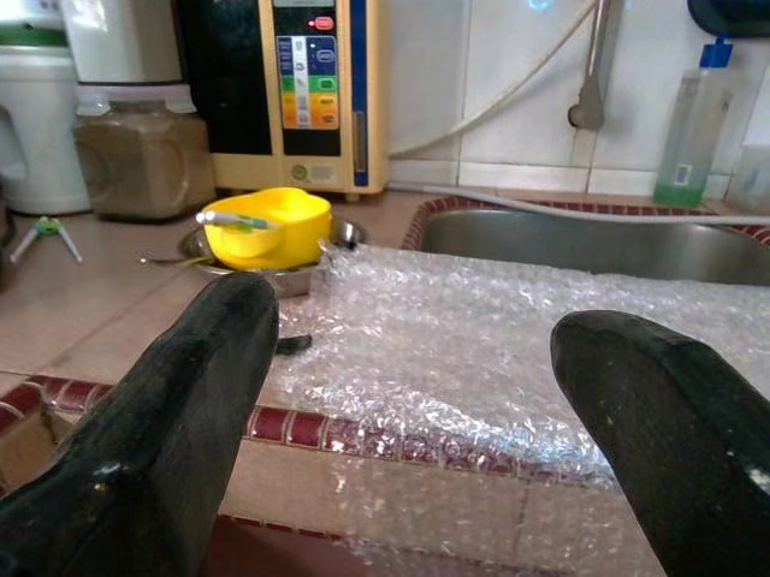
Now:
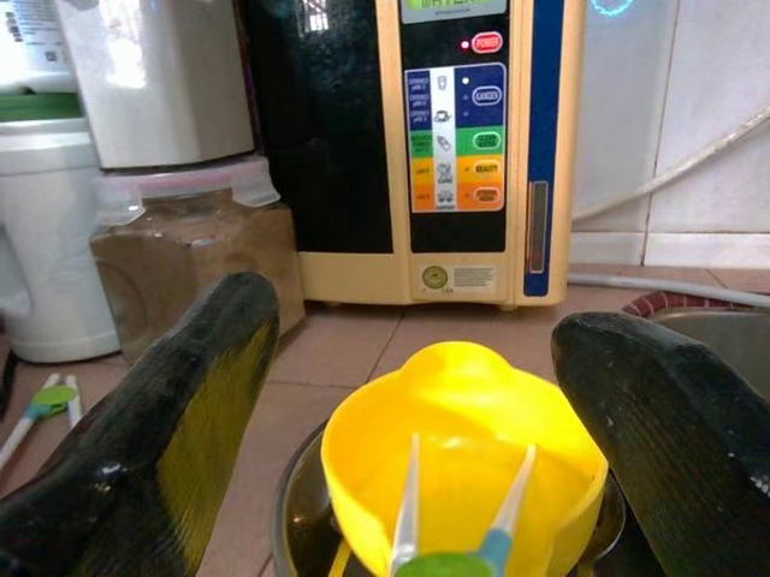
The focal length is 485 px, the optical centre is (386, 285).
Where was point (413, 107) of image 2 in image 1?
[282, 60]
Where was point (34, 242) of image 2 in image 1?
[31, 127]
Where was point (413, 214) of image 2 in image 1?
[284, 129]
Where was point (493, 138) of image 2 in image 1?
[330, 83]
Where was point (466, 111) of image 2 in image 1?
[313, 64]
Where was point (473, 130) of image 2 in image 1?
[318, 77]
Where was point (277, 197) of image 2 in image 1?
[194, 109]
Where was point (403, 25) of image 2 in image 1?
[274, 7]
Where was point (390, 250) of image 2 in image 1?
[270, 153]
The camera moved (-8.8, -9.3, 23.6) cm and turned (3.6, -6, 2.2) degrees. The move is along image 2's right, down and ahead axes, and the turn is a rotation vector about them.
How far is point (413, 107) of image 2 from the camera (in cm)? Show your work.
In image 1: (282, 60)
Lens distortion: small
Without the rotation = (282, 60) rotated by (-3.6, 6, -2.2) degrees = (329, 103)
Disparity in x = 329 - 413 = -84 px
Pixels from centre = 329 - 386 = -57 px
Depth = (focal length · move right - pixels from centre · move ahead) / disparity = (485 · (-8.8) - (-57) · 23.6) / (-84) = (-4268 - (-1345.2)) / (-84) = -2922.8 / (-84) = 34.8 cm
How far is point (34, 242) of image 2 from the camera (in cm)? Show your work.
In image 1: (31, 127)
Lens distortion: small
Without the rotation = (31, 127) rotated by (-3.6, 6, -2.2) degrees = (104, 181)
Disparity in x = 104 - 34 = 70 px
Pixels from centre = 104 - 386 = -282 px
Depth = (focal length · move right - pixels from centre · move ahead) / disparity = (485 · (-8.8) - (-282) · 23.6) / 70 = (-4268 - (-6655.2)) / 70 = 2387.2 / 70 = 34.1 cm
